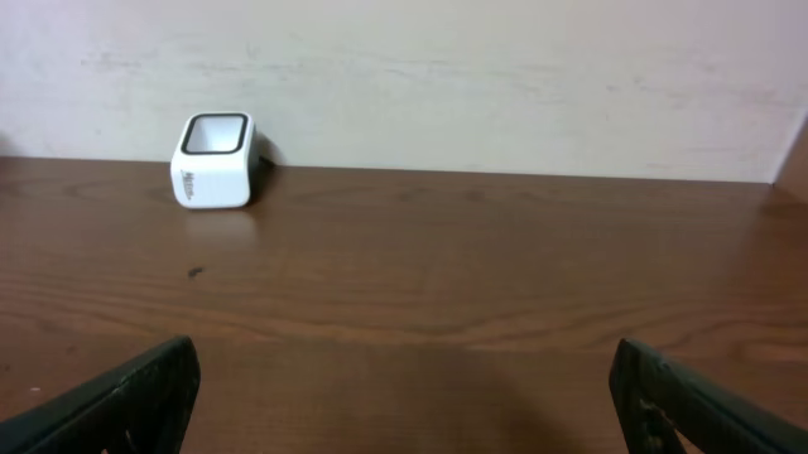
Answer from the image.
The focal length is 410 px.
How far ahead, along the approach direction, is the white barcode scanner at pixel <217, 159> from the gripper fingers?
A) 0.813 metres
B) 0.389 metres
B
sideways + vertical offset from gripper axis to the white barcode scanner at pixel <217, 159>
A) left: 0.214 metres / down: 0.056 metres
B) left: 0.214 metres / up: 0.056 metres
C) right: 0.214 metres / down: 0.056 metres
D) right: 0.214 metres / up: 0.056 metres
A
